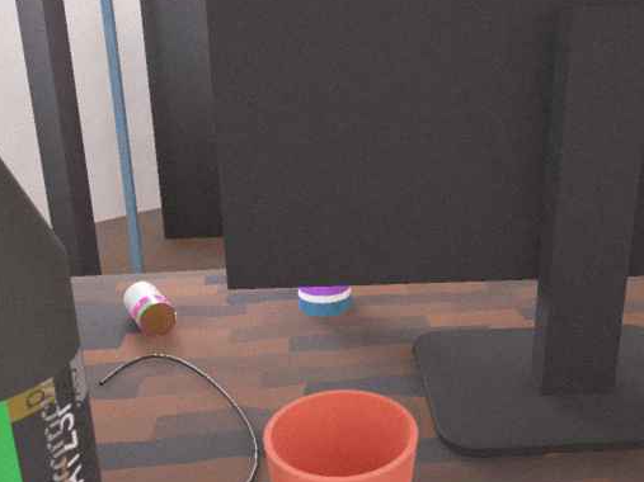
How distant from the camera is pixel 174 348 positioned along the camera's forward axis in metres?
0.571

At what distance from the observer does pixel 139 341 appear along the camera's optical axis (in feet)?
1.922

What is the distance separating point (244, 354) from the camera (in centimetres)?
55.4

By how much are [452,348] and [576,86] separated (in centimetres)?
24.3

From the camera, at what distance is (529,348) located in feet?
1.706

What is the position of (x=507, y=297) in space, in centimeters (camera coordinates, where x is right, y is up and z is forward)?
(19.6, -6.0, 64.9)

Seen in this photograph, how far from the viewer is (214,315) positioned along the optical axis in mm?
635

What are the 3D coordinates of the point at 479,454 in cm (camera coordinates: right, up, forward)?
(10.2, -13.9, 40.1)

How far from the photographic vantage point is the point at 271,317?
2.046 ft

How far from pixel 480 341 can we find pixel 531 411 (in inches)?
4.27

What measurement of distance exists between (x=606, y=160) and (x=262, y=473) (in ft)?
0.982

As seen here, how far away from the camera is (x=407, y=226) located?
1.437ft

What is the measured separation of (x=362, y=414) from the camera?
310mm
